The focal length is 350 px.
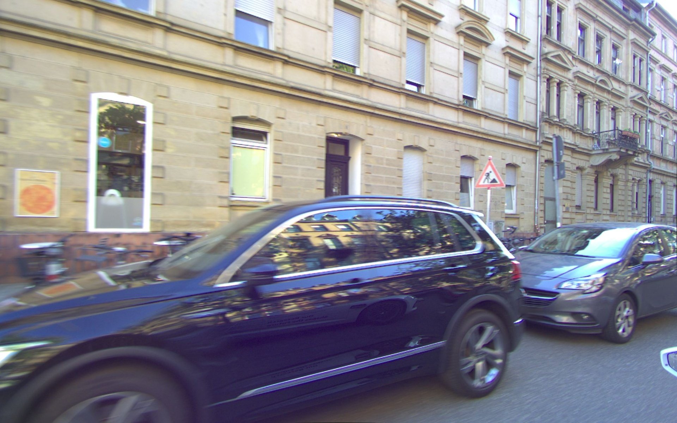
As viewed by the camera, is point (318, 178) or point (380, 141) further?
point (380, 141)

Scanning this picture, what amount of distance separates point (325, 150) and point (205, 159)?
13.7 ft

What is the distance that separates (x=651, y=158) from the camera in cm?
2330

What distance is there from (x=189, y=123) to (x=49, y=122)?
101 inches

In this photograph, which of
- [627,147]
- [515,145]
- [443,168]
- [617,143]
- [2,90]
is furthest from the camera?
[627,147]

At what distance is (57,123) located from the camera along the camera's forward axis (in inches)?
273

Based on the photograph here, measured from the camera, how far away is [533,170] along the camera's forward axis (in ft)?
51.8

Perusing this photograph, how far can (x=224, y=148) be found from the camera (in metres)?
8.59

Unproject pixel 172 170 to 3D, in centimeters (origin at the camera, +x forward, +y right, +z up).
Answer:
(799, -387, 96)

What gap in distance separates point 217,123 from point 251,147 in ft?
3.48

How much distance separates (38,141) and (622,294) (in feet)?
32.7

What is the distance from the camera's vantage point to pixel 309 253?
146 inches

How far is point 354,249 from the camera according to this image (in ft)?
8.71

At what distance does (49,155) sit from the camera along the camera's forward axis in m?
6.81

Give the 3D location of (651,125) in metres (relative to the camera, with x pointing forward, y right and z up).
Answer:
(23.40, 20.89, 5.72)

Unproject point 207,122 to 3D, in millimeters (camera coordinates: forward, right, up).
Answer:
(8449, -3244, 2132)

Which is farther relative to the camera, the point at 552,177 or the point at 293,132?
the point at 293,132

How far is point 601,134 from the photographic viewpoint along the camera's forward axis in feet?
63.5

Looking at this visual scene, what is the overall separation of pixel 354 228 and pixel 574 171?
20087 mm

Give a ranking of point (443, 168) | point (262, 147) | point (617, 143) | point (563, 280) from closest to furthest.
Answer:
point (563, 280) < point (262, 147) < point (443, 168) < point (617, 143)

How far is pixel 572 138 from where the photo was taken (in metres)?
17.6

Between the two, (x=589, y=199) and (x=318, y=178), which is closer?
(x=318, y=178)

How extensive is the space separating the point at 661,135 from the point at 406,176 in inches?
949
